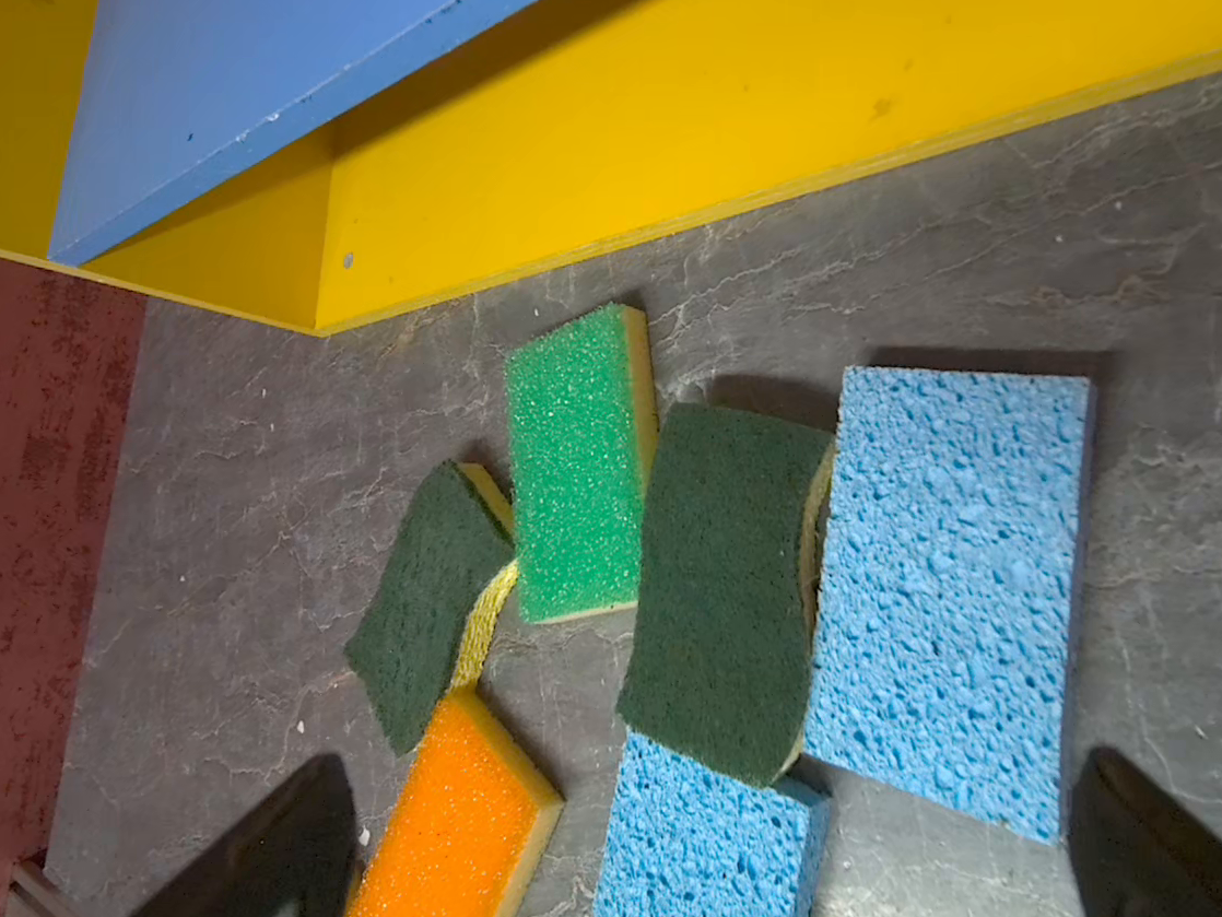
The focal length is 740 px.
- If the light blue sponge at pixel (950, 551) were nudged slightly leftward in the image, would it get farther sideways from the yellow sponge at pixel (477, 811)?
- no
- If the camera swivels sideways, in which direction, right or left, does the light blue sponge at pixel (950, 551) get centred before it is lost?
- right
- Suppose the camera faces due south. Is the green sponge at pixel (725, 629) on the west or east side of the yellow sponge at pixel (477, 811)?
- west
